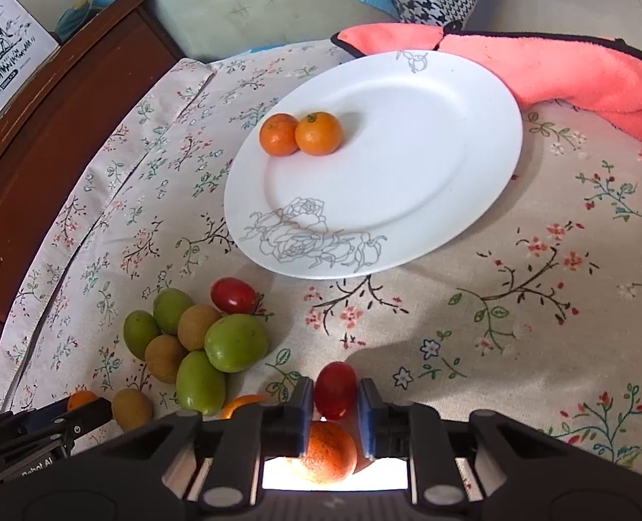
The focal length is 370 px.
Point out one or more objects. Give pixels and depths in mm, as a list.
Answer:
- fuzzy pink towel [590, 85]: 169 mm
- cherry tomato [335, 390]: 135 mm
- round white plate [439, 160]: 207 mm

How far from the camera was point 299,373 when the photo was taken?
0.183 meters

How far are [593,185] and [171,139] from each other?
406mm

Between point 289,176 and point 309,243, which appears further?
point 289,176

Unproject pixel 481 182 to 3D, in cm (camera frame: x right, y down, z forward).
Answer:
(8.1, -4.1, 17.8)

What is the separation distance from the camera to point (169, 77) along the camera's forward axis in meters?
0.434

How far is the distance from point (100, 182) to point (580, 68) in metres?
0.471

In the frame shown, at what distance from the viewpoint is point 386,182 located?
21.7cm

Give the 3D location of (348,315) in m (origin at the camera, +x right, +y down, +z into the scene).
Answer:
(0.014, 0.027, 0.187)

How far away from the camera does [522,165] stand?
194 mm

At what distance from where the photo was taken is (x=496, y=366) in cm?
14.8

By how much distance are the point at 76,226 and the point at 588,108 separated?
1.616 feet

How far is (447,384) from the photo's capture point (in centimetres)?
15.4

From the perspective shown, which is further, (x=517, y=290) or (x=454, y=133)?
(x=454, y=133)

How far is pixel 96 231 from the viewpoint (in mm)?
372

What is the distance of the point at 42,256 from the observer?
13.47 inches

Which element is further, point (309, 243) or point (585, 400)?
point (309, 243)
